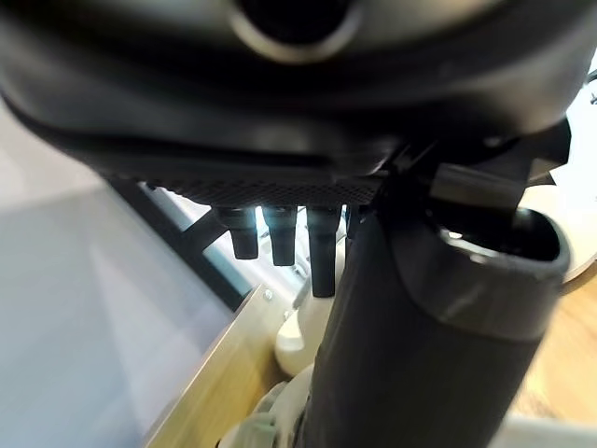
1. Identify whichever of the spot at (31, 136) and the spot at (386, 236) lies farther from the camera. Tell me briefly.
The spot at (31, 136), it's more distant.
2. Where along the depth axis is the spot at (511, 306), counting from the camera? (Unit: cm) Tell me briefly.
5.3 centimeters from the camera.
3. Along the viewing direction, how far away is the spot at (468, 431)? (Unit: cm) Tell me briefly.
Around 6.5 centimeters.
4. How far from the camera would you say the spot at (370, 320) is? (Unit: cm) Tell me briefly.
About 6.5 centimeters from the camera.
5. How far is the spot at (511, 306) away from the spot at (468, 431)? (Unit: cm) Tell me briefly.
Close to 3.4 centimeters.
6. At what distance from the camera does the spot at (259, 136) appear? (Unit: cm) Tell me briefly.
5.3 centimeters or so.
